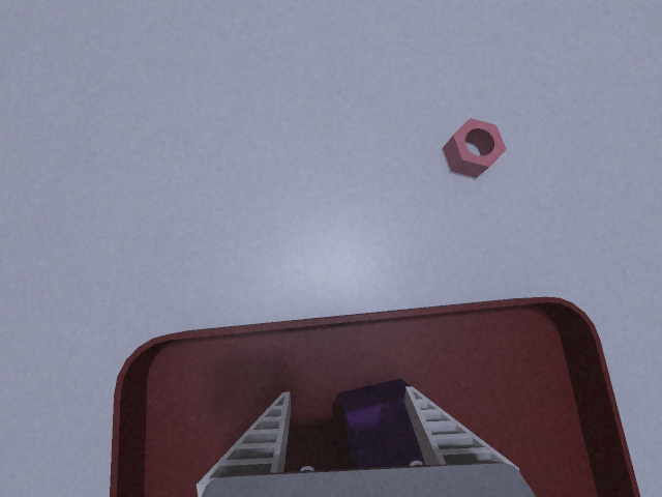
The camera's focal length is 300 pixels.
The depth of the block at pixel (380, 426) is 16.9 centimetres.
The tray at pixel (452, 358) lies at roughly 22.1 centimetres from the camera.
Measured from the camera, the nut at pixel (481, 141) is 25.2 centimetres away.
